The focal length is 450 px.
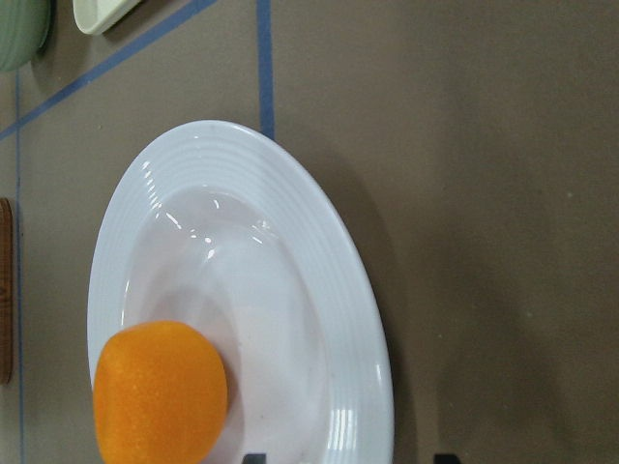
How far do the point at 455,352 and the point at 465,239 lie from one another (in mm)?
41

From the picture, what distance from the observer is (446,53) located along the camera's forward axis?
16.5cm

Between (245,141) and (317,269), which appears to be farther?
(245,141)

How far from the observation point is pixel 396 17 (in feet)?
0.588

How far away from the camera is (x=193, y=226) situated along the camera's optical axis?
0.240m

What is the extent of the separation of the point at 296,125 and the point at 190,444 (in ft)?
0.505

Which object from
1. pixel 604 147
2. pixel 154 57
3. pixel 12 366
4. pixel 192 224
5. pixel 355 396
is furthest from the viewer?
pixel 12 366

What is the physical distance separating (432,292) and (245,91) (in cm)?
14.6

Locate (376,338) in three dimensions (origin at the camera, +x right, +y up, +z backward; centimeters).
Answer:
(2.2, -3.5, -14.5)

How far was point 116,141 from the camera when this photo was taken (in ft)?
1.110

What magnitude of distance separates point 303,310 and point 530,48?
0.133 m

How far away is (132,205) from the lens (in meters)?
0.255

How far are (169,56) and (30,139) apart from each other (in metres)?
0.269

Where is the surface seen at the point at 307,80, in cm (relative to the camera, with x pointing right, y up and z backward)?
(-0.1, 7.1, -21.1)

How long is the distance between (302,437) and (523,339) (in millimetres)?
103

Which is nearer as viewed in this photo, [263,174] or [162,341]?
[263,174]

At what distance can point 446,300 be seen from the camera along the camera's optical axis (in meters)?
0.165

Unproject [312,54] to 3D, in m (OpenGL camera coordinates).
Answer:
(0.001, 0.082, -0.208)

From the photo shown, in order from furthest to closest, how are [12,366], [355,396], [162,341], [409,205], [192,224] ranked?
1. [12,366]
2. [192,224]
3. [162,341]
4. [409,205]
5. [355,396]

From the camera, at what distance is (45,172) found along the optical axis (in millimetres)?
437

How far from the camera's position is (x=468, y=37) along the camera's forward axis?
15.9 cm

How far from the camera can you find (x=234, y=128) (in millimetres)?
189
